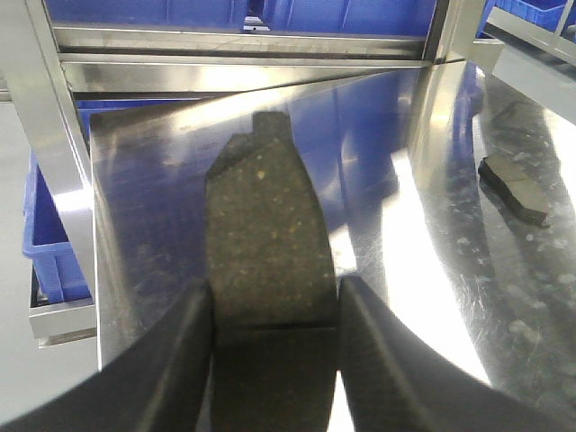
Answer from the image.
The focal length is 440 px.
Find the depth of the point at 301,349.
115 mm

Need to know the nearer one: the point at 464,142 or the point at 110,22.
The point at 464,142

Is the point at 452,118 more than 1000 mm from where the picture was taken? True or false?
False

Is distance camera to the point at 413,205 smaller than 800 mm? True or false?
True

